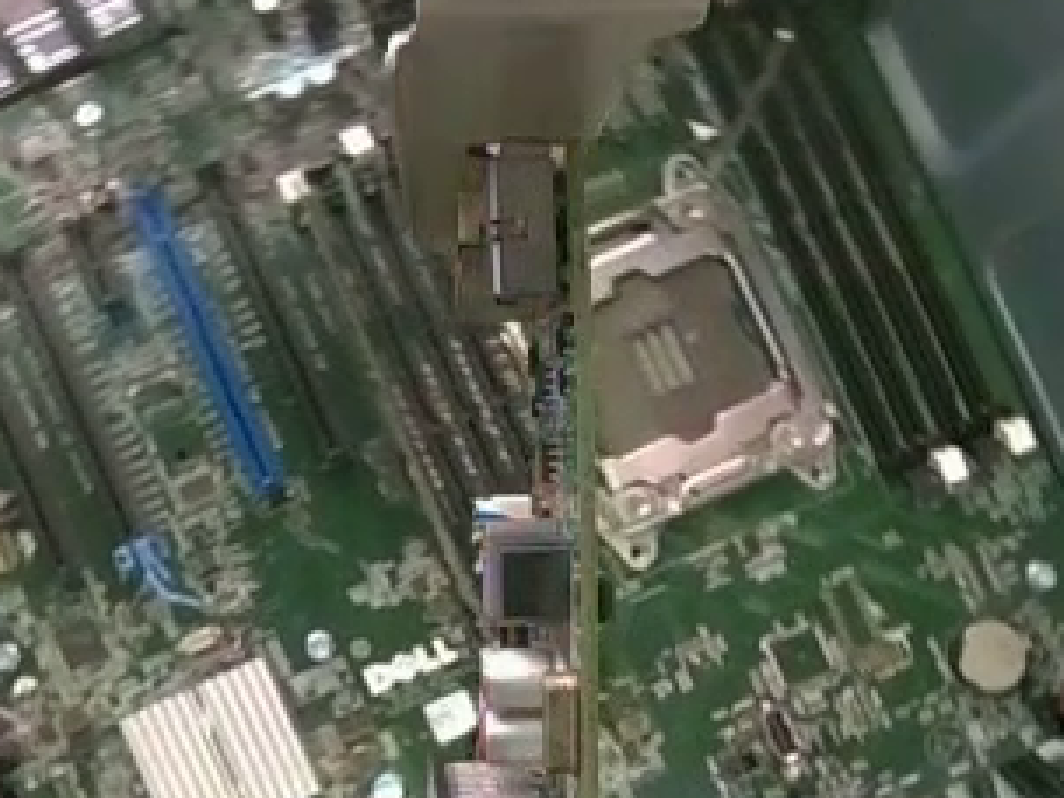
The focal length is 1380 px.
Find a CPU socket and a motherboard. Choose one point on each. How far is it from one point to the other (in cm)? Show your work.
CPU socket: pixel (712, 400), depth ≈ 38.8 cm
Motherboard: pixel (152, 414), depth ≈ 38.9 cm
Offset in the image plane ≈ 15.8 cm
Depth offset = 38.9 - 38.8 = 0.1 cm
Total distance = √(offset in the image plane² + depth offset²) = √(15.8² + 0.1²) = 15.8 cm
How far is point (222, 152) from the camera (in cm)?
39.2
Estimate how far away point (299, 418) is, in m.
0.388
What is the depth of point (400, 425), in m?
0.387
